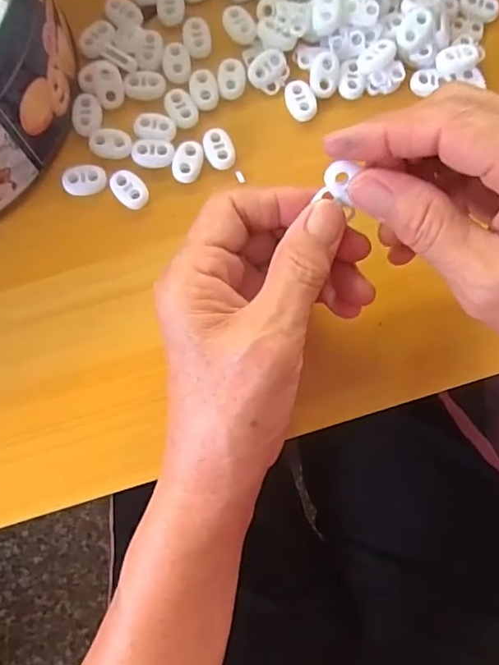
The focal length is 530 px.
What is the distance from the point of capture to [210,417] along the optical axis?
0.205 meters

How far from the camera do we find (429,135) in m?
0.187

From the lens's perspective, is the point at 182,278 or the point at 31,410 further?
the point at 31,410

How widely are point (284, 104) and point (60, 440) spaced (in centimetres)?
21.3

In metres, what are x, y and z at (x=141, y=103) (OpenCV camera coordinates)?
(-0.059, -0.125, 0.294)

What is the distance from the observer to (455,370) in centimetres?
26.9

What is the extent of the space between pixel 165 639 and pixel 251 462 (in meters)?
0.081

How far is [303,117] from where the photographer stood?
29.1 cm

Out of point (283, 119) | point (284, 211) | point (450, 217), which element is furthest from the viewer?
point (283, 119)

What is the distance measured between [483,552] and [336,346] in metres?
0.235

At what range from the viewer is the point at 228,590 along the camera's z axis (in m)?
0.242

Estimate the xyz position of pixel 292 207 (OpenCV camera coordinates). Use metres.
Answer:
(0.018, -0.052, 0.221)

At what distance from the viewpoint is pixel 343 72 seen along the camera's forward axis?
0.957ft

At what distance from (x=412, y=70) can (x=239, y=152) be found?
0.105 metres

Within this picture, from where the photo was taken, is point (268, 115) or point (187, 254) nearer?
point (187, 254)

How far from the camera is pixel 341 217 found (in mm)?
217

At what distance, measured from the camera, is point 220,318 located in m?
0.207

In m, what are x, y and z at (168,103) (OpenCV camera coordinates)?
(-0.043, -0.122, 0.287)

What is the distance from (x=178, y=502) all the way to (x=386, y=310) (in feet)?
0.465

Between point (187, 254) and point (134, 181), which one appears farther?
point (134, 181)

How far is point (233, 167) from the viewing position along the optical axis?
0.286m

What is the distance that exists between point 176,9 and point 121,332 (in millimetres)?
181

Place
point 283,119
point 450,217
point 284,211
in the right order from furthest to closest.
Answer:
point 283,119 > point 284,211 > point 450,217
